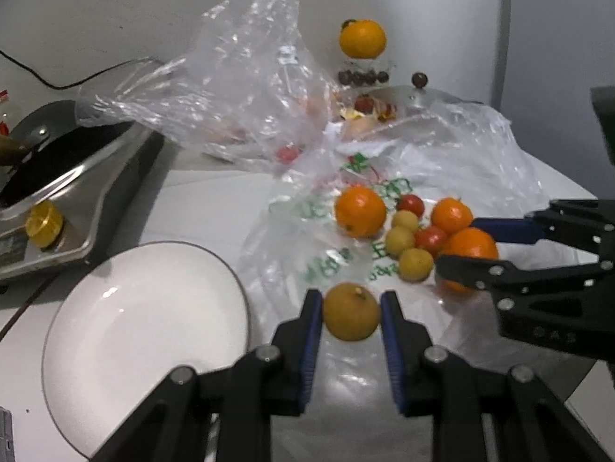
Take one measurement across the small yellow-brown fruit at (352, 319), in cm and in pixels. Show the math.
Real span: about 2.5 cm
Opposite edges: (352, 282), (352, 342)
Span in pixels = 342 - 282 = 60 px
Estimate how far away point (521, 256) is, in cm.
22.9
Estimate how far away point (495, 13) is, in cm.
65.2
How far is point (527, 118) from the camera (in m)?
0.559
